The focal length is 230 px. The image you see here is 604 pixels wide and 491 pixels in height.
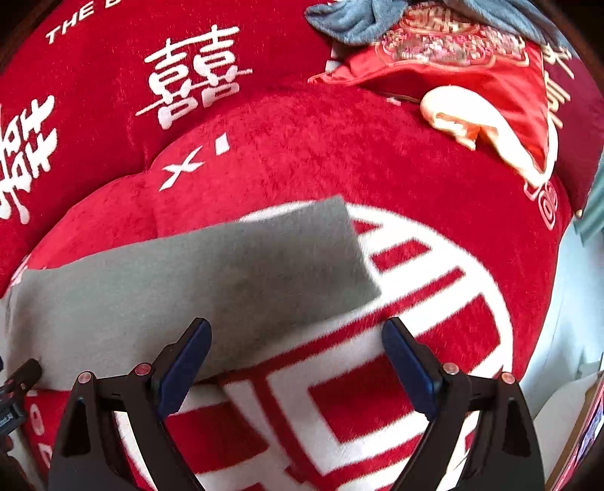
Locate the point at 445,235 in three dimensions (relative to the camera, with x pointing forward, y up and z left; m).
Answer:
(0.126, 0.014, -0.095)

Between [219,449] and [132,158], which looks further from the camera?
[132,158]

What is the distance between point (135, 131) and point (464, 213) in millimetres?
409

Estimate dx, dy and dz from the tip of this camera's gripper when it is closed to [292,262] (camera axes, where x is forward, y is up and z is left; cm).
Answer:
(0.4, 3.4, 0.3)

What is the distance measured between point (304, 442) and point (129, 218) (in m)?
0.265

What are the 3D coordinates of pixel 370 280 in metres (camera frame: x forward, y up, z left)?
(0.120, -0.012, -0.039)

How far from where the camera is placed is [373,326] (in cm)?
11.1

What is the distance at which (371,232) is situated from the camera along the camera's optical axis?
135mm

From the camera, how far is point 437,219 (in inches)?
5.22

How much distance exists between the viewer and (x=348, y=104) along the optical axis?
234 millimetres

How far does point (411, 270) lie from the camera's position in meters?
0.119

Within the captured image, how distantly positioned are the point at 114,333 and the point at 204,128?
0.991 ft

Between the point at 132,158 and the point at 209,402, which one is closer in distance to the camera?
the point at 209,402

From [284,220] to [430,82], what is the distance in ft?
0.881

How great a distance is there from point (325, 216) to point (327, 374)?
0.091 metres

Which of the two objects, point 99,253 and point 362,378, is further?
point 99,253

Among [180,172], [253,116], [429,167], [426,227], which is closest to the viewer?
[426,227]

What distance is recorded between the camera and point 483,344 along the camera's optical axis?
3.71 inches

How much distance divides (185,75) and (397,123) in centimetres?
29.7

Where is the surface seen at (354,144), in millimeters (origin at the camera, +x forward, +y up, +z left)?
(187, 102, -52)

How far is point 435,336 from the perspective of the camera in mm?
102

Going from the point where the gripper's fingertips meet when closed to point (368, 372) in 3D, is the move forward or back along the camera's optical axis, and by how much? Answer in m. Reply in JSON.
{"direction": "back", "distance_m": 0.027}

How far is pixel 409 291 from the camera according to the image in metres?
0.114

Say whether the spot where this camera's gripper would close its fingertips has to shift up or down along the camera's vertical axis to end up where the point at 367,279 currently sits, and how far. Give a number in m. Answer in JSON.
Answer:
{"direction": "up", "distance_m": 0.025}

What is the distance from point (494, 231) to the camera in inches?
4.82

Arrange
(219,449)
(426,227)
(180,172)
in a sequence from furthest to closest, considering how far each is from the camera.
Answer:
1. (180,172)
2. (426,227)
3. (219,449)

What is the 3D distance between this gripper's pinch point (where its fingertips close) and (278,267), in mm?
34
